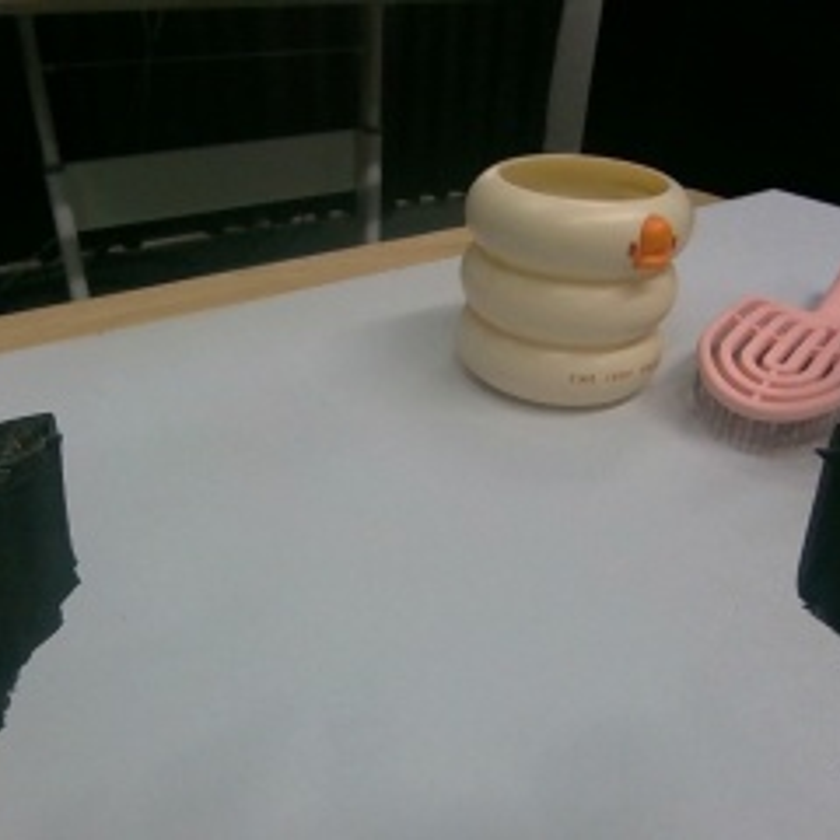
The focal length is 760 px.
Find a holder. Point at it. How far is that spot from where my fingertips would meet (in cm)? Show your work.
Where the fingertips would meet: pixel (428, 470), depth ≈ 11.4 cm
Holder: pixel (572, 278), depth ≈ 32.9 cm
Ahead = object depth - fingertip depth = 32.9 - 11.4 = 21.5 cm
Right of the fingertips ≈ 8.0 cm
Down from the fingertips ≈ -6.9 cm
Straight-line distance = sqrt(ahead^2 + right^2 + down^2) = sqrt(21.5^2 + 8.0^2 + (-6.9)^2) = 24.0 cm
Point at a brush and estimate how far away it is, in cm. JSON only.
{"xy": [789, 358], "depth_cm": 35.2}
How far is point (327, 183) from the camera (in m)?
1.95
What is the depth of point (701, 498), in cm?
30.9
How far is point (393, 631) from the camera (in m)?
0.25
